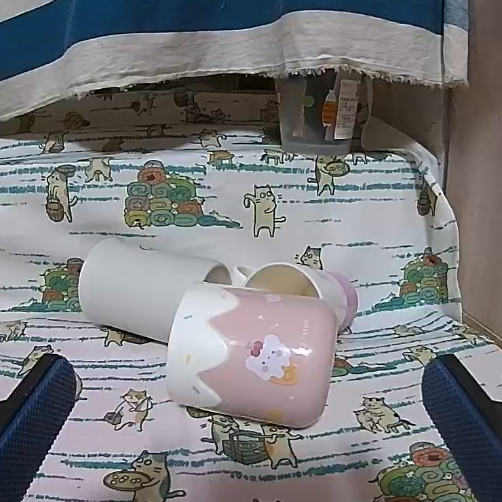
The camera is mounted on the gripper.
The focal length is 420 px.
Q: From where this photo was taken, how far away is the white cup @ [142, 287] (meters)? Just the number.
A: 0.320
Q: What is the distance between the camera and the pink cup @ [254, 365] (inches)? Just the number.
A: 8.7
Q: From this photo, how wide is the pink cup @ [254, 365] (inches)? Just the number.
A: 3.6
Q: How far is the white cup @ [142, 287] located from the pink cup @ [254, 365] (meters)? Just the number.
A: 0.136
